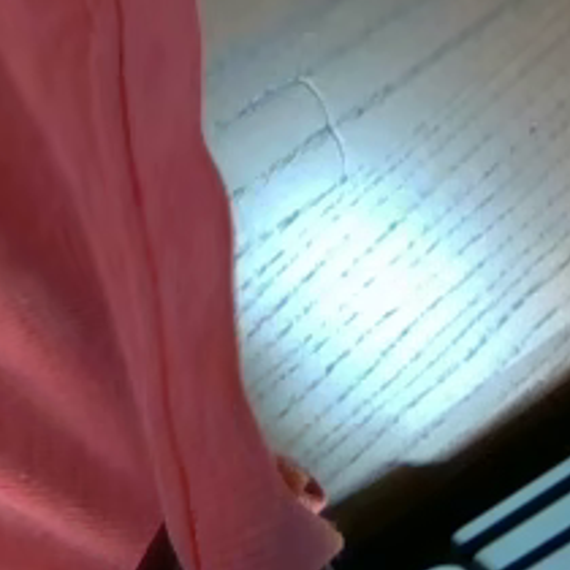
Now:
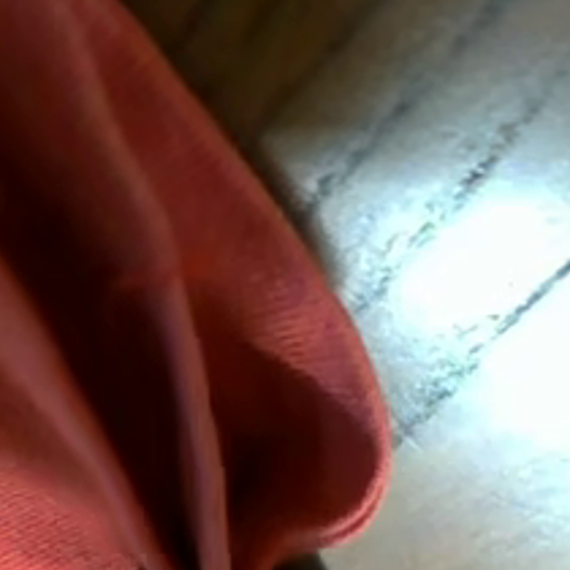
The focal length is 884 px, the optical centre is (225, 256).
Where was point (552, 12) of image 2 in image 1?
out of view
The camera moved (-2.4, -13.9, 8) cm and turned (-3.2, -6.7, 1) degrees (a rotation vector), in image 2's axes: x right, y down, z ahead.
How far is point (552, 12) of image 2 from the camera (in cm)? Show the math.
Same point in image 1: out of view, so can't triangulate
Depth ≈ 6.7 cm
